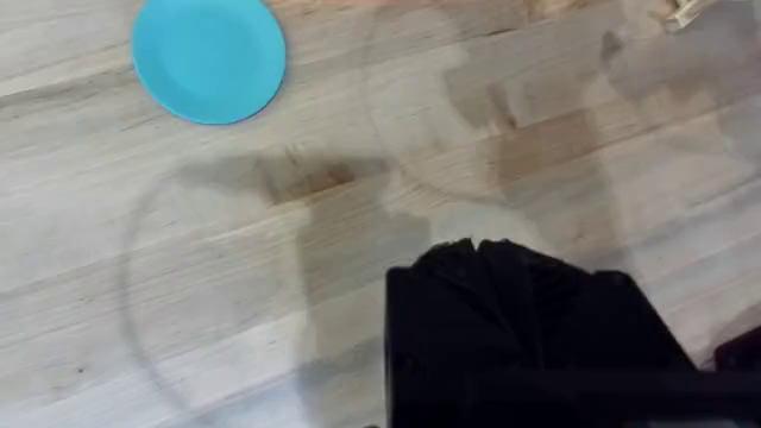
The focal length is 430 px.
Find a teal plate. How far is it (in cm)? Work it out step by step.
Location: (209, 58)
Edge pixels: (133, 62), (284, 62)
Apparent size = 284 − 133 = 151 px
True size ≈ 11.3 cm
Depth = focal length × true size / apparent size = 430 × 11.3 / 151 = 32.2 cm
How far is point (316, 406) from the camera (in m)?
0.374
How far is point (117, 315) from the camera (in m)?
0.339
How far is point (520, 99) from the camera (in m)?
0.410
